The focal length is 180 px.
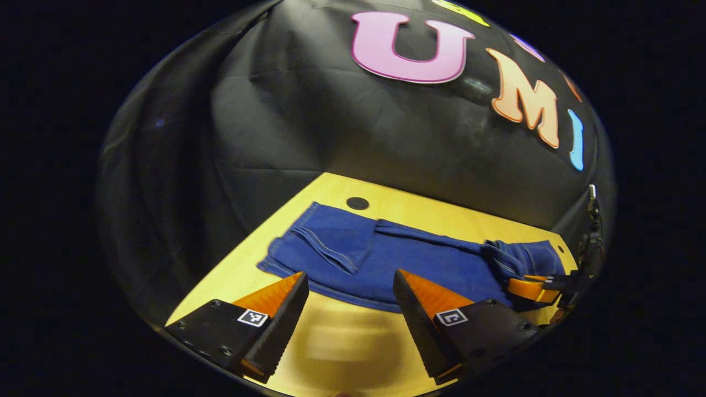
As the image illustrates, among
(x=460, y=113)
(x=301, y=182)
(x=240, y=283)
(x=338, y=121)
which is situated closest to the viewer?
(x=240, y=283)

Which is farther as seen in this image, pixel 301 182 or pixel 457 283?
pixel 301 182

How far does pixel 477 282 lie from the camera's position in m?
0.214

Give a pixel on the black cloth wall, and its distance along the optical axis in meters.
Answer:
(330, 121), 0.421 meters

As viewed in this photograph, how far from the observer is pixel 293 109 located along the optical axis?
1.359 feet

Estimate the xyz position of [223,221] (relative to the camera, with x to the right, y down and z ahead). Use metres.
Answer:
(-0.477, 0.083, 0.518)

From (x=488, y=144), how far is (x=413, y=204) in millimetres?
283

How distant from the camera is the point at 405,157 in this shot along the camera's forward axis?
1.417 ft

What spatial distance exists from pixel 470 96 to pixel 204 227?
0.908 metres

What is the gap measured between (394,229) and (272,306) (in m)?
0.256

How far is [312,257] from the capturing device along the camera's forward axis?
0.229m

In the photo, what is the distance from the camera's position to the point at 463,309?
6.2 centimetres

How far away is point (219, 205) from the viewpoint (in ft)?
1.649

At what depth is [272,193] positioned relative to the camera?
1.769 feet

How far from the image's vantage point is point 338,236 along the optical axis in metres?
0.268

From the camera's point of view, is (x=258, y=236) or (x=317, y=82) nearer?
(x=258, y=236)

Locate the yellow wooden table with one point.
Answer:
[336, 342]

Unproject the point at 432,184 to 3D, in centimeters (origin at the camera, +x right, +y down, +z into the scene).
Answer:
(22.0, -5.2, 45.0)

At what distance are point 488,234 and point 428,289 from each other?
407 mm
